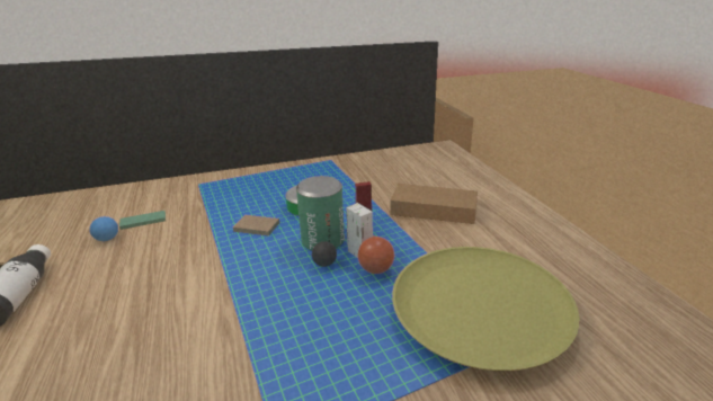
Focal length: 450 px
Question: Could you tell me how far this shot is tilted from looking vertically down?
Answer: Around 62°

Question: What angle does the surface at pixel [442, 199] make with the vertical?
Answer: Around 89°

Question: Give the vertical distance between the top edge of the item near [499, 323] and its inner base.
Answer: Around 1.5 centimeters

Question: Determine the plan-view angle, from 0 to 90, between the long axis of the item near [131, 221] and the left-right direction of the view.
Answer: Around 21°

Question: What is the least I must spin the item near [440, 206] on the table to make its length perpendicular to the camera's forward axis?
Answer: Around 16°

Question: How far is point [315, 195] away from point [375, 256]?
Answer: Around 13.4 centimeters

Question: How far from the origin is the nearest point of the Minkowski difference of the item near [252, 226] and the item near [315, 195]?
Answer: Around 6.2 centimeters

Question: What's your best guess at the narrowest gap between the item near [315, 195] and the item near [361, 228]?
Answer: Around 1.7 centimeters

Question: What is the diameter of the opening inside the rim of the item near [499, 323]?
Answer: Around 24.0 centimeters

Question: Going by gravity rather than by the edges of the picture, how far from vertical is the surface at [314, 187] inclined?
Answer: Around 89°

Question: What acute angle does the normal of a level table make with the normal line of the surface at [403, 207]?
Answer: Around 89°

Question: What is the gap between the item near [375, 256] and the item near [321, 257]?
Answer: Around 3.6 centimeters

